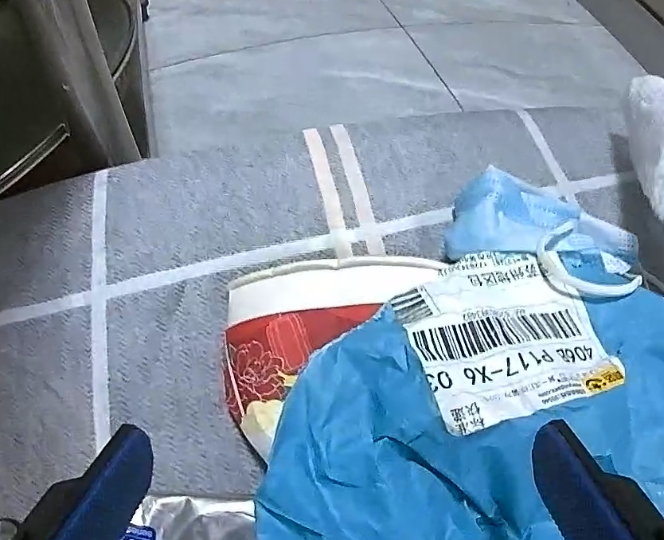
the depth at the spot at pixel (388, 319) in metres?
0.157 metres
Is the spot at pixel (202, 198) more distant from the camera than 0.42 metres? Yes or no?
no
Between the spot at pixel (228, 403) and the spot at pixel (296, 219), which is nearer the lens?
the spot at pixel (228, 403)
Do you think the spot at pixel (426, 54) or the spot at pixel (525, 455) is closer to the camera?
the spot at pixel (525, 455)
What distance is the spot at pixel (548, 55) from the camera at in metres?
0.694 metres
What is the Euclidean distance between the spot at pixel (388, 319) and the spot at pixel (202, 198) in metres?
0.123 metres
